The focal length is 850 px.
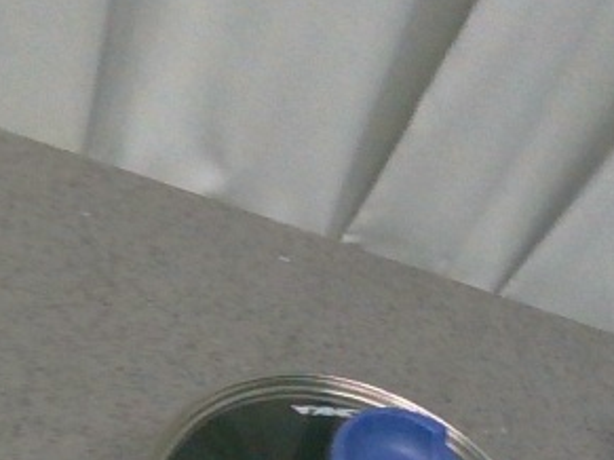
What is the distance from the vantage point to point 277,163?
0.598 metres

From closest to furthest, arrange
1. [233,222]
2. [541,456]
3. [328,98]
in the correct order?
[541,456], [328,98], [233,222]

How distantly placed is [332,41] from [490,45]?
9.4 centimetres

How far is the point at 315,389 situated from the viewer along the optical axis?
0.359 m

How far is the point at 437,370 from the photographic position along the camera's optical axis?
55.2 centimetres

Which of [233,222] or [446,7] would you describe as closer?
[446,7]

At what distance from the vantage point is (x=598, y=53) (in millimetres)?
556

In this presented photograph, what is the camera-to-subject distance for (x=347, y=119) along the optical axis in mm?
572

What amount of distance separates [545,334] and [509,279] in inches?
1.88

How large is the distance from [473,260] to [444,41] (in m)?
0.170

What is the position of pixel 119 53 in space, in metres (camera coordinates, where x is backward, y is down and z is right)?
(-0.577, -0.119, -0.128)

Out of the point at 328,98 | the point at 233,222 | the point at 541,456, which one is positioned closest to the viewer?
the point at 541,456

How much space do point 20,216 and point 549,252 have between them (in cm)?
36.7

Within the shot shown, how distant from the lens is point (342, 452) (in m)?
0.276

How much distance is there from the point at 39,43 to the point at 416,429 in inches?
15.51

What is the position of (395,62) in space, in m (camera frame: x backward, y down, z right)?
(-0.554, -0.104, 0.054)

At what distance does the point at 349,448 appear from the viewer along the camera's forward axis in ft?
0.917

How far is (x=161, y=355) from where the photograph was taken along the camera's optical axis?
471 millimetres

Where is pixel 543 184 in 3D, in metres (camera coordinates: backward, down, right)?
(-0.605, -0.029, 0.161)

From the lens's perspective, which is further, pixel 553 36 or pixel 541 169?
pixel 541 169

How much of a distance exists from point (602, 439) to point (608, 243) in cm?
13.9

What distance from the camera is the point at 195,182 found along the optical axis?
24.30 inches

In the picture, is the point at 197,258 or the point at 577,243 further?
the point at 577,243
